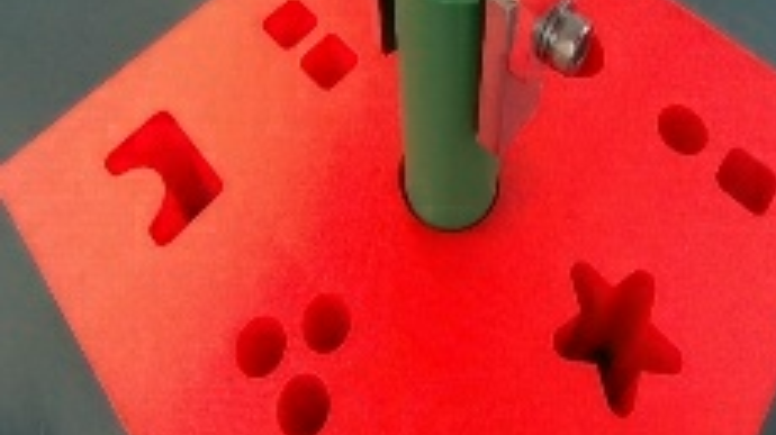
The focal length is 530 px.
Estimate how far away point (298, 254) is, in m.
0.17
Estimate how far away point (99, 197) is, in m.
0.18
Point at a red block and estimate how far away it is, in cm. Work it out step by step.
Pixel: (315, 382)
Opposite edges: (53, 128), (758, 427)
Size in pixels = √((758 − 53)² + (427 − 128)²) = 766 px
Real size ≈ 24.4 cm
Distance from the camera = focal length × real size ÷ size in pixels = 530 × 24.4 ÷ 766 = 16.9 cm
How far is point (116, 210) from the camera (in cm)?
17.7
